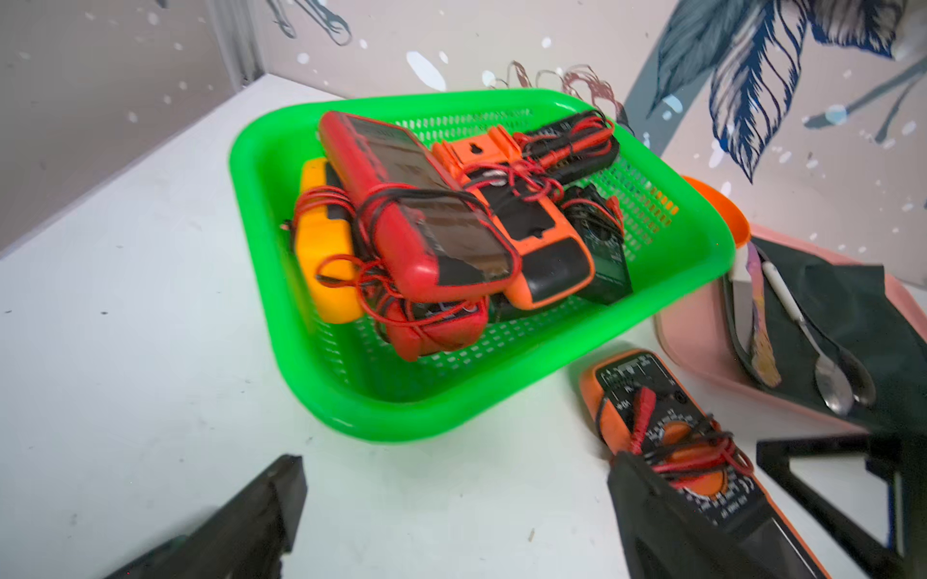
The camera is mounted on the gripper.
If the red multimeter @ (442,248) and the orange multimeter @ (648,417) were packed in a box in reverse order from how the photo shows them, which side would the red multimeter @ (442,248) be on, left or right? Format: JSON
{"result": "right"}
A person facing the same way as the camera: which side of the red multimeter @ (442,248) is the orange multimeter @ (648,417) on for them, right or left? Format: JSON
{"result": "right"}
